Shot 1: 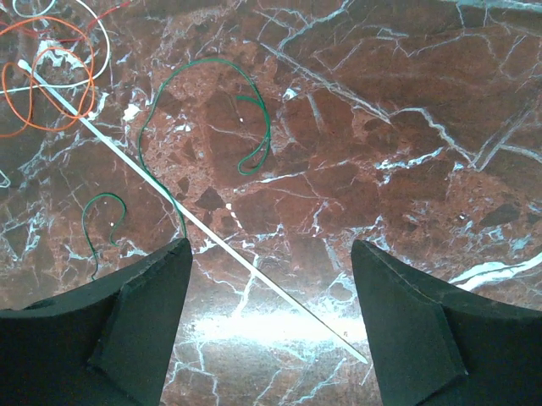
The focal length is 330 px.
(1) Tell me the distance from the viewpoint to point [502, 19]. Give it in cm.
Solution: 25.3
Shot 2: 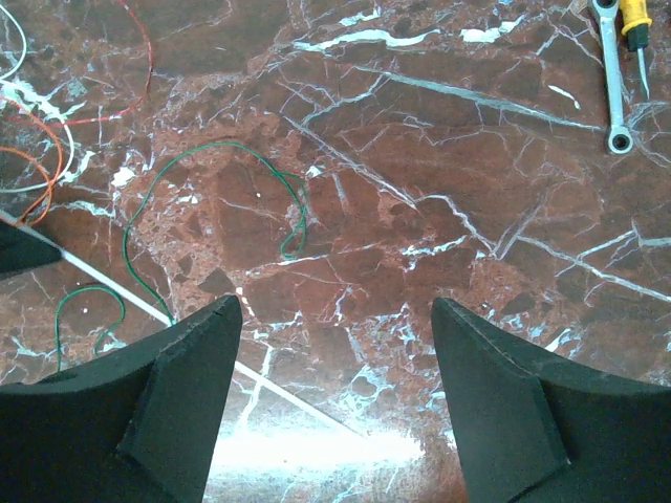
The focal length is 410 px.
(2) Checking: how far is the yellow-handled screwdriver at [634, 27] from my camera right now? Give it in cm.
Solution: 32.2
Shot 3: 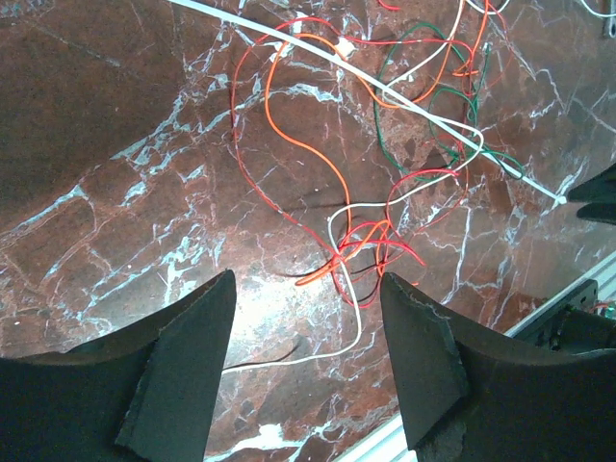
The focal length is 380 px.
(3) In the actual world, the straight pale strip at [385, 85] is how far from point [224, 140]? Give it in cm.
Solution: 14.0
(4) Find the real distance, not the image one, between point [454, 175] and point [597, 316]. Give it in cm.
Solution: 28.7
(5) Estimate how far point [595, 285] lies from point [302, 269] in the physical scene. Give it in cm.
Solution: 49.1
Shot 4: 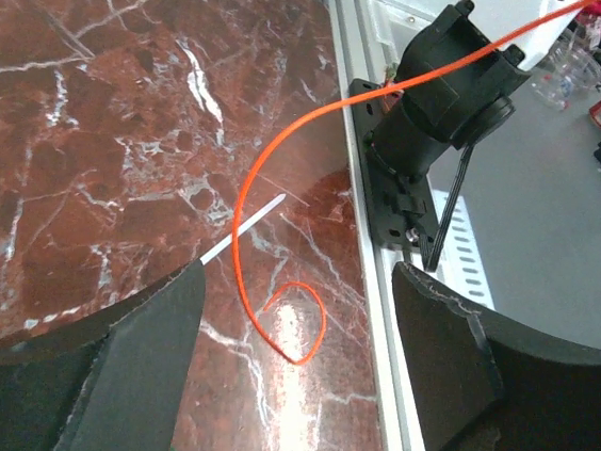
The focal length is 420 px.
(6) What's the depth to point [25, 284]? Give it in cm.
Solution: 23.4
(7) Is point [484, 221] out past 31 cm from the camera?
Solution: Yes
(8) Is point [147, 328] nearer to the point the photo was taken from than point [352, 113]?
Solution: Yes
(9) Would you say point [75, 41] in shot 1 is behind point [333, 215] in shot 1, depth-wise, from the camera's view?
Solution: Yes
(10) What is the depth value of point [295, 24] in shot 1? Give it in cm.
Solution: 29.6
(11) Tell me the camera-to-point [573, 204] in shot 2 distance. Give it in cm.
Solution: 33.4
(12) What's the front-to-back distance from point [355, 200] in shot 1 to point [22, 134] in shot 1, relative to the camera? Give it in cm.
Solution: 9.9
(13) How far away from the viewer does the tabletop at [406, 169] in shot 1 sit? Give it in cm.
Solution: 27.8
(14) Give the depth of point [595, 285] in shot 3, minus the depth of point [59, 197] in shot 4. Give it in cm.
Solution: 26.9
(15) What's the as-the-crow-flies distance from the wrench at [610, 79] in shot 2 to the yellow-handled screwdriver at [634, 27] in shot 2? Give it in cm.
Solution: 4.0
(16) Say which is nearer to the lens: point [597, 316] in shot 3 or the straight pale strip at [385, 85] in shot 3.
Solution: straight pale strip at [385, 85] in shot 3
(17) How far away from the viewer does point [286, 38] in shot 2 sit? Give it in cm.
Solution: 35.9
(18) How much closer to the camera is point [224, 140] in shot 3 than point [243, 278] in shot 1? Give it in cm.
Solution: 9.0
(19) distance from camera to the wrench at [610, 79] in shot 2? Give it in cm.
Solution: 33.1
